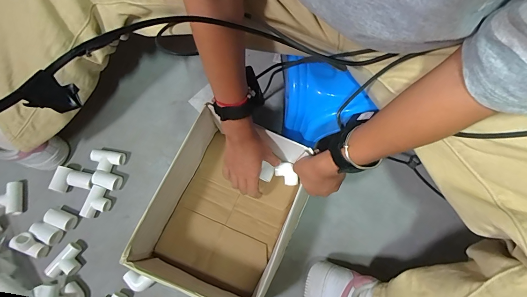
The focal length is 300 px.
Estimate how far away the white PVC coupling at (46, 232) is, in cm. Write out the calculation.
Edges: (30, 226), (60, 240)
Real size ~ 6.3 cm
Size in pixels = sqrt((60 - 30)**2 + (240 - 226)**2) = 33 px
Distance = focal length * real size / size in pixels = 300 * 6.3 / 33 = 57.3 cm
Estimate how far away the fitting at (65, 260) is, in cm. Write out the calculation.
Edges: (80, 245), (50, 277)
Real size ~ 8.0 cm
Size in pixels = sqrt((80 - 50)**2 + (277 - 245)**2) = 44 px
Distance = focal length * real size / size in pixels = 300 * 8.0 / 44 = 54.5 cm
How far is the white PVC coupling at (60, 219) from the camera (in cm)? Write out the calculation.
Edges: (45, 213), (75, 226)
Real size ~ 6.3 cm
Size in pixels = sqrt((75 - 45)**2 + (226 - 213)**2) = 33 px
Distance = focal length * real size / size in pixels = 300 * 6.3 / 33 = 57.3 cm
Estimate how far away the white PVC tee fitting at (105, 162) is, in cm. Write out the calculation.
Edges: (89, 157), (125, 162)
Real size ~ 7.3 cm
Size in pixels = sqrt((125 - 89)**2 + (162 - 157)**2) = 36 px
Distance = focal length * real size / size in pixels = 300 * 7.3 / 36 = 60.8 cm
